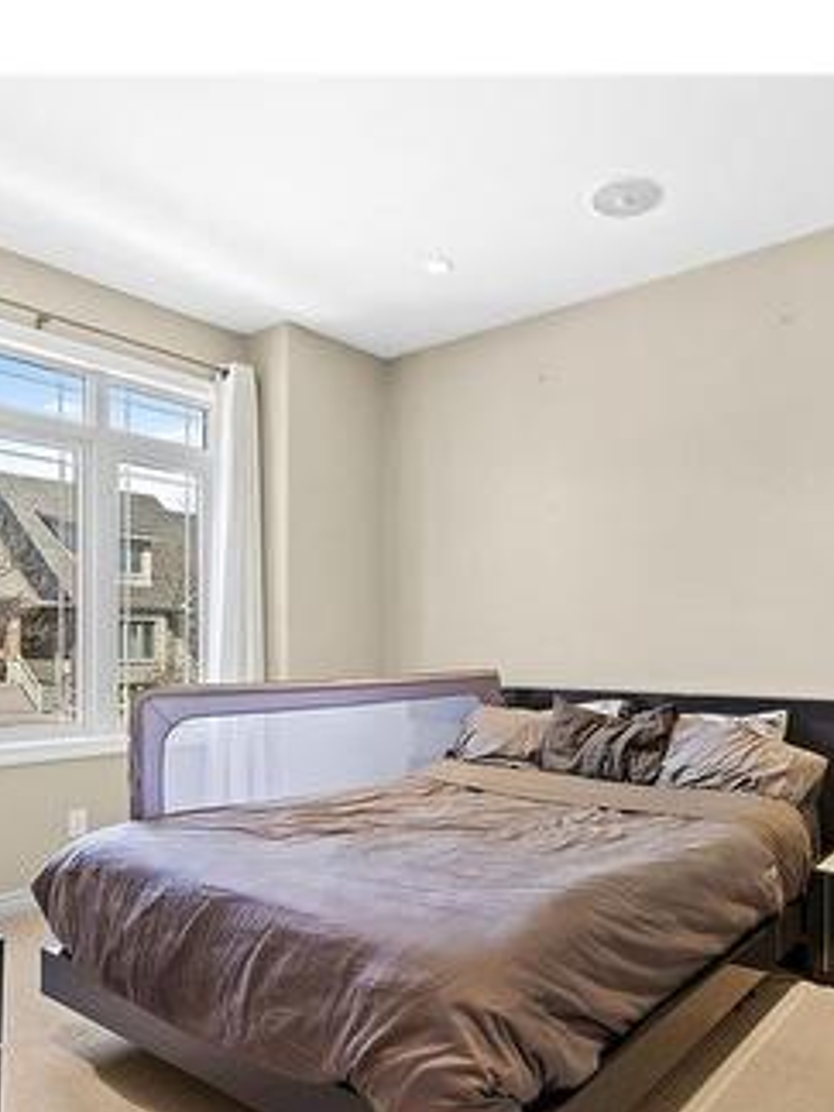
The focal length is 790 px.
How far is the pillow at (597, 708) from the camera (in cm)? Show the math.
Edge pixels: (574, 706), (626, 706)
Actual span ~ 23.0 cm
Span in pixels = 626 - 574 = 52 px
Distance = focal length * actual span / span in pixels = 790 * 23.0 / 52 = 349.4 cm
